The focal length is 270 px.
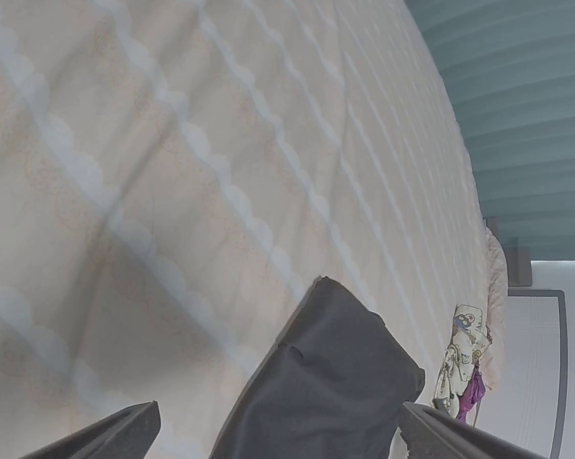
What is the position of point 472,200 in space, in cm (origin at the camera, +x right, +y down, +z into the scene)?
(74.5, -14.2, 96.8)

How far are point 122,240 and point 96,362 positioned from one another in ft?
0.226

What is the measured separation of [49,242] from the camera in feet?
0.351

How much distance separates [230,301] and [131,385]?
0.084 meters

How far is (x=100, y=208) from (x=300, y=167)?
0.564 feet

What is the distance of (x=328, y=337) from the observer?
0.688 feet

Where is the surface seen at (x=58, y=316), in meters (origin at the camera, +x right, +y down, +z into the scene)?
(-0.117, 0.039, 0.103)

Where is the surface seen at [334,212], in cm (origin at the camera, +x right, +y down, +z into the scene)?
(4.9, -1.8, 27.6)

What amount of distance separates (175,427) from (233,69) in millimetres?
270

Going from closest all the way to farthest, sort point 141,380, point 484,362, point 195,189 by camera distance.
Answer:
point 141,380, point 195,189, point 484,362

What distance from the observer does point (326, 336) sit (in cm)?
20.8

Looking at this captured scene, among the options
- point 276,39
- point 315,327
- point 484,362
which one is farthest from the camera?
point 484,362

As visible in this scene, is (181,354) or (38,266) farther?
(181,354)

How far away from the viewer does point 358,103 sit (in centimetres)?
35.4

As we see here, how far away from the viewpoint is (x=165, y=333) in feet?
0.460

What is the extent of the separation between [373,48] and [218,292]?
514mm

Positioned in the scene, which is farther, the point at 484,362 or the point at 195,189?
the point at 484,362

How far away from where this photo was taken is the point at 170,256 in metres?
0.153

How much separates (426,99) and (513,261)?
1.437 metres

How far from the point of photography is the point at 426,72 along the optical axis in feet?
2.490

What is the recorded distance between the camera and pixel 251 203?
204 millimetres

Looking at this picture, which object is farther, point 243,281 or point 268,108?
point 268,108

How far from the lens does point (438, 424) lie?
61 millimetres
